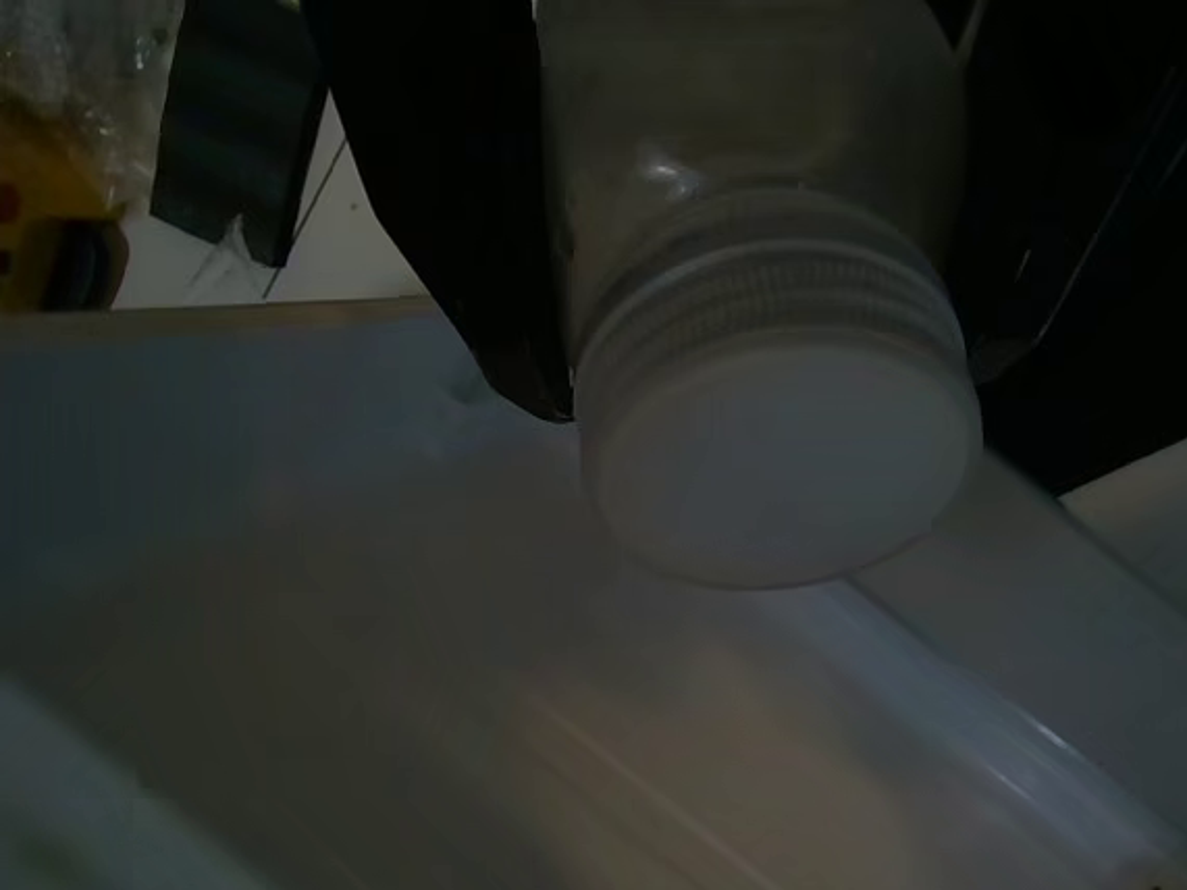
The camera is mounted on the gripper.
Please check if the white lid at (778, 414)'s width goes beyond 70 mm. No
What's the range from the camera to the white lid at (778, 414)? ~6.2 cm
